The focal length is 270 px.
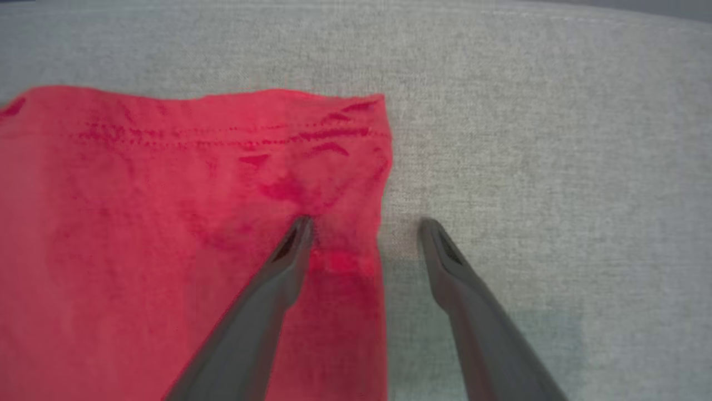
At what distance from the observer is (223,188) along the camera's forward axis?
110mm

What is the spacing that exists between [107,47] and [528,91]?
0.606 feet

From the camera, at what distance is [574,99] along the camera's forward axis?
112mm

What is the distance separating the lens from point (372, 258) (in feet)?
0.347

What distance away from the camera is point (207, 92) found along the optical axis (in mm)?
115

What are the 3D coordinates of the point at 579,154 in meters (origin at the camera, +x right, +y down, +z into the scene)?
(0.094, -0.018, 0.111)

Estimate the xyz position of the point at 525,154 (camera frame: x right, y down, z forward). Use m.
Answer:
(0.071, -0.018, 0.112)

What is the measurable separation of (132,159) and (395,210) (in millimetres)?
112

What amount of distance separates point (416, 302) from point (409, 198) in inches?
1.65

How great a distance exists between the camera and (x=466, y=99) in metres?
0.113

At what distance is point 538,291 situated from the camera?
0.110m

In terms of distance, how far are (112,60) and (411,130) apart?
13.5 cm

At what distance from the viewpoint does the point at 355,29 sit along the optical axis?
11.6 centimetres

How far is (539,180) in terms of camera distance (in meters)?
0.111

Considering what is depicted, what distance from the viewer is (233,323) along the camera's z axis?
6.5 cm

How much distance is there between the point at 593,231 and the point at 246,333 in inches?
5.25

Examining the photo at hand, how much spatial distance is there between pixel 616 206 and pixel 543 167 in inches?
1.38

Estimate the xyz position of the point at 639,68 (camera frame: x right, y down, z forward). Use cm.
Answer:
(12.4, -5.7, 11.2)
